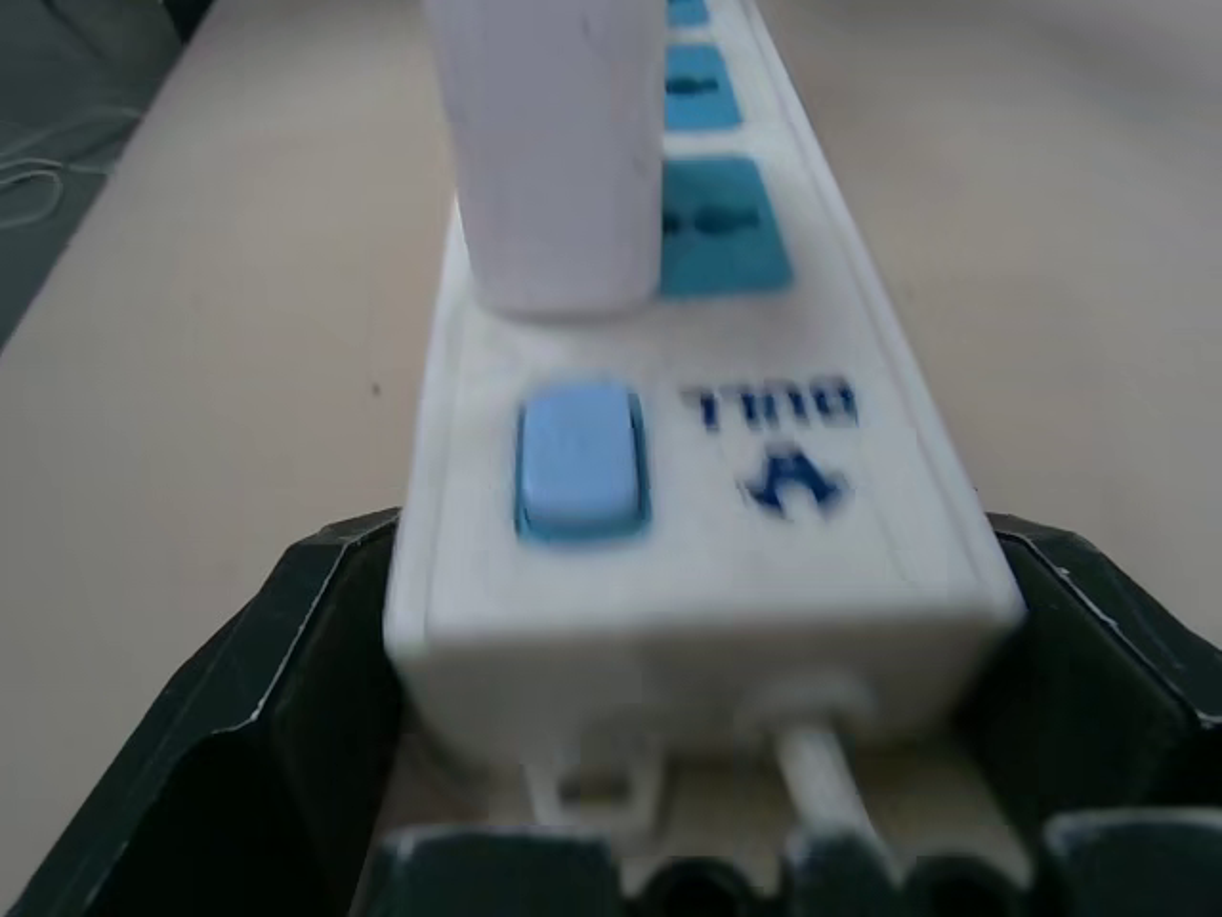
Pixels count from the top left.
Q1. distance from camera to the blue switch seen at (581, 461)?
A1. around 7.4 cm

